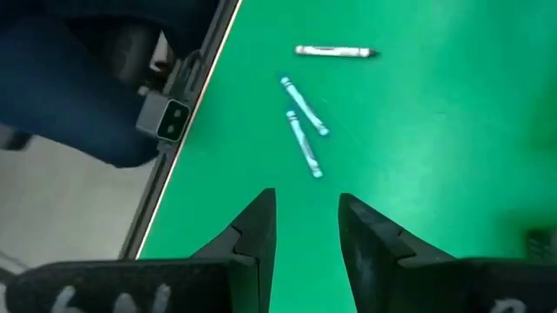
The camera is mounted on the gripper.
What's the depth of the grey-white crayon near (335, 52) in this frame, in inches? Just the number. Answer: 12.2
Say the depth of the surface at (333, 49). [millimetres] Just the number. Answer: 309
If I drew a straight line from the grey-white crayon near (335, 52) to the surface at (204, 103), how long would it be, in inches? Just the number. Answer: 6.3
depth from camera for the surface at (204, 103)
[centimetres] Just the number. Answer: 33.2
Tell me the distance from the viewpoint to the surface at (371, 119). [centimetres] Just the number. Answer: 30.5
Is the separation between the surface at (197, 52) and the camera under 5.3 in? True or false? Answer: false
